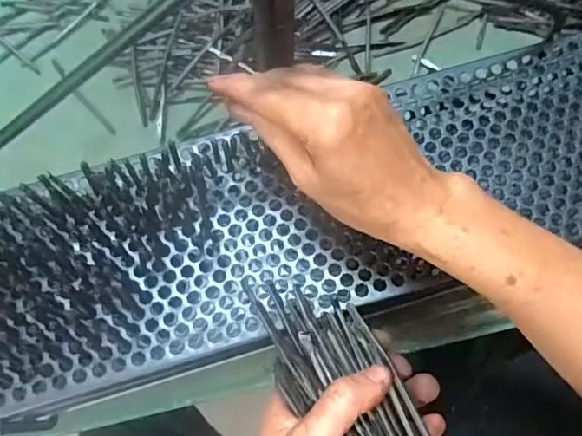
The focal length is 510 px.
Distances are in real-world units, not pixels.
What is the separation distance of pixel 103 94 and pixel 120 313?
0.776ft

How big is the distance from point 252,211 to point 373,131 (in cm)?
10.8

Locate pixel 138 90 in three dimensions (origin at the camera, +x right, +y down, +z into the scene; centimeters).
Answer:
(-13.3, -11.0, 44.4)

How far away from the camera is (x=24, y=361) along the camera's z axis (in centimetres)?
30.0

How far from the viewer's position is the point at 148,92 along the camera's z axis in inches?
17.94

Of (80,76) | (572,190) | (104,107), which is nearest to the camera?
(80,76)

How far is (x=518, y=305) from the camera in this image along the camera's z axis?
0.864 feet

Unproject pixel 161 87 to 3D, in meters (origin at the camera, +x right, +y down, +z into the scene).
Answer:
(-0.114, -0.113, 0.448)

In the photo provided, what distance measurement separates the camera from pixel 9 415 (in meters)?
0.293

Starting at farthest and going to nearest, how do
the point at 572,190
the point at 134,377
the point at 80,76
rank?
1. the point at 572,190
2. the point at 134,377
3. the point at 80,76

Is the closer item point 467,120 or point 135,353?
point 135,353

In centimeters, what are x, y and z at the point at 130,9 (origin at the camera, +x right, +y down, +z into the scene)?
(-15.1, -19.6, 48.3)

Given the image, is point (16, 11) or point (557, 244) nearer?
point (557, 244)

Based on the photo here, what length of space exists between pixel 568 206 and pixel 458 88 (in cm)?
10.7

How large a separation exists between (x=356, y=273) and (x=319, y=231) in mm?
36

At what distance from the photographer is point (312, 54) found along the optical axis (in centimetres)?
46.0

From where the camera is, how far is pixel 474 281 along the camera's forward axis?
0.860ft

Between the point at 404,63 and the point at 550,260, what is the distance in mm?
259

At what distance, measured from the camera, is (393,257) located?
12.43 inches

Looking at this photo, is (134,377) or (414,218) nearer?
(414,218)

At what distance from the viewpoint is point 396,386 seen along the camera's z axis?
10.42 inches

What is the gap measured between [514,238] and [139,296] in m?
0.218

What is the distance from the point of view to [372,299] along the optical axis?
30.8 cm
